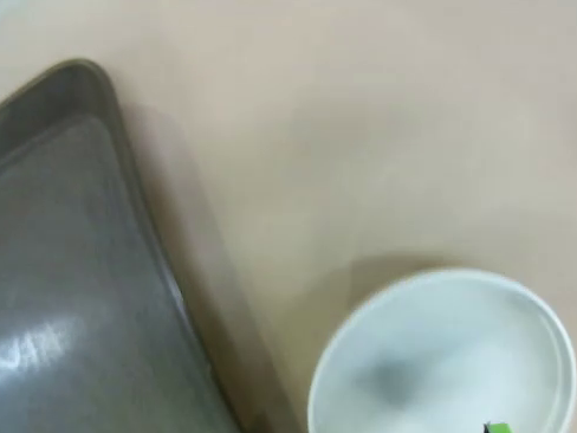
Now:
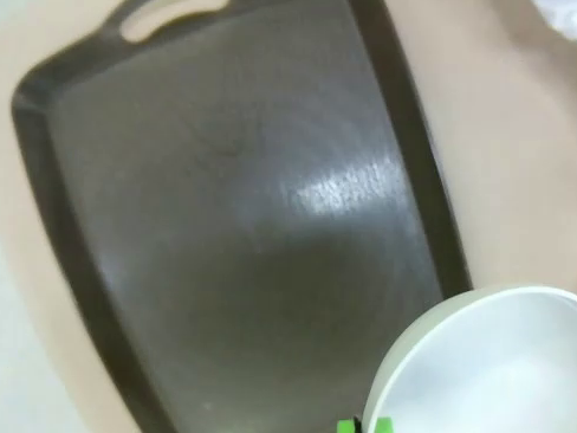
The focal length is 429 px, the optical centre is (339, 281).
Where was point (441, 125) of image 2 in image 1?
[296, 319]
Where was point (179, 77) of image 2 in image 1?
out of view
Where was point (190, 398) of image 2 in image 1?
out of view
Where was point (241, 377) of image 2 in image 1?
out of view
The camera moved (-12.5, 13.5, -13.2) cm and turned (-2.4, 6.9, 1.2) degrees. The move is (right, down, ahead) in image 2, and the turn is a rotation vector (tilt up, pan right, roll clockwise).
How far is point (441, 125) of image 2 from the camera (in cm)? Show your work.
In image 1: (296, 319)
Lens distortion: too large to triangulate
Depth by eye ≈ 32.4 cm
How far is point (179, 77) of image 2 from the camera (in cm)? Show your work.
In image 1: out of view, so can't triangulate
Depth by eye ≈ 25.9 cm
